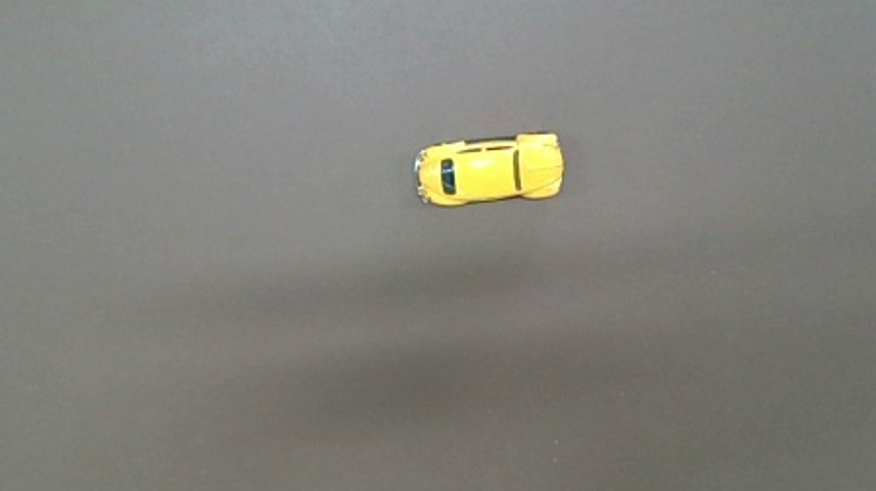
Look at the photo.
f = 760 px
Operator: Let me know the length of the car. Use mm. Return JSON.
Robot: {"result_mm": 108}
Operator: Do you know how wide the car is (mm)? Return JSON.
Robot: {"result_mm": 44}
